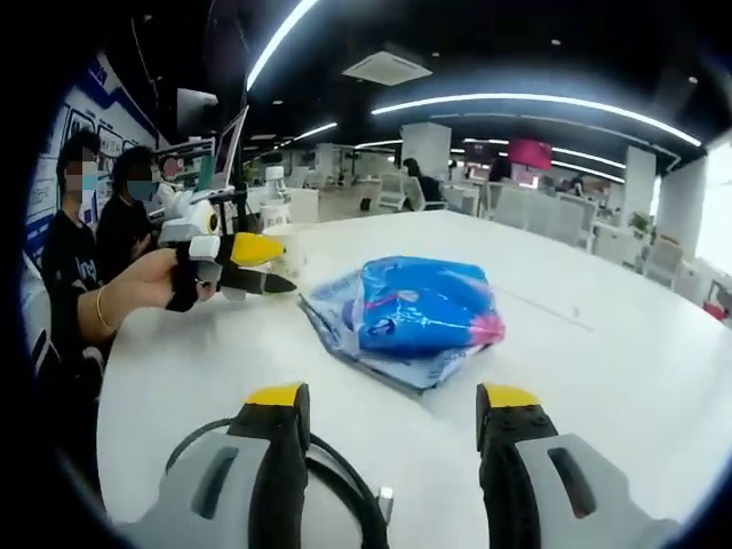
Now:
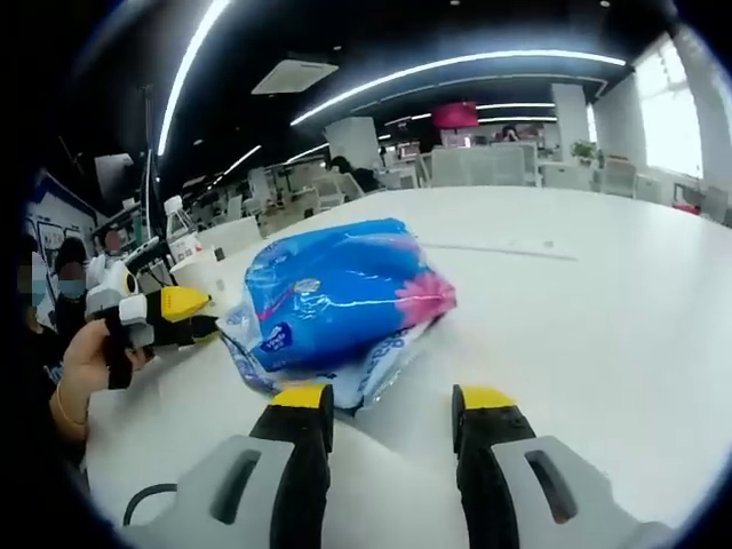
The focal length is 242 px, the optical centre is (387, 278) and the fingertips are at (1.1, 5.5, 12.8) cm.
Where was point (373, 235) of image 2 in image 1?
[464, 275]
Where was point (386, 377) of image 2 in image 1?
[450, 374]
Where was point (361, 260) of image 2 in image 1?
[452, 291]
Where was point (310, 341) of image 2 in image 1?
[404, 336]
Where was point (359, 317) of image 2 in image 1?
[443, 331]
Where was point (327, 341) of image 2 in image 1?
[418, 340]
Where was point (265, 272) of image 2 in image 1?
[376, 275]
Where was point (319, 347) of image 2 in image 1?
[409, 341]
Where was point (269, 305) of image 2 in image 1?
[373, 300]
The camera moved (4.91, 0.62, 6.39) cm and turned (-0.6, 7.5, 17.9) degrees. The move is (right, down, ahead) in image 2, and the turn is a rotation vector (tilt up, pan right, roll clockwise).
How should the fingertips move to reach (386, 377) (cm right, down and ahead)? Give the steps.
Match in image 1: (450, 374)
Lens distortion: too large to triangulate
Estimated depth ≈ 12.5 cm
Right of the camera ≈ 0.0 cm
Down from the camera ≈ 5.4 cm
Offset = (right, down, depth) − fingertips = (0.0, 5.4, 12.5) − (1.1, 5.5, 12.8) = (-1.1, -0.1, -0.3) cm
Between the fingers? yes
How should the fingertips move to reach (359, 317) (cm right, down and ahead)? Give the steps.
Match in image 1: (443, 331)
Lens distortion: small
Corrected for the turn = (443, 331) rotated by (0.6, -7.5, -17.9) degrees = (424, 313)
Shift in x = 424 − 359 = 65 px
Pixels from centre = 424 − 387 = 37 px
Depth = (focal length × move right − pixels from centre × move ahead) ÷ shift = (242 × 4.91 − 37 × 6.39) ÷ 65 = (1188.22 − 236.43) ÷ 65 = 951.79 ÷ 65 = 14.6 cm
Right of the camera = (x − centre x) × depth ÷ focal length = (359 − 387) × 14.6 ÷ 242 = -1.7 cm
Down from the camera = (y − centre y) × depth ÷ focal length = (317 − 278) × 14.6 ÷ 242 = 2.4 cm
Offset = (right, down, depth) − fingertips = (-1.7, 2.4, 14.6) − (1.1, 5.5, 12.8) = (-2.8, -3.1, 1.8) cm
Between the fingers? no
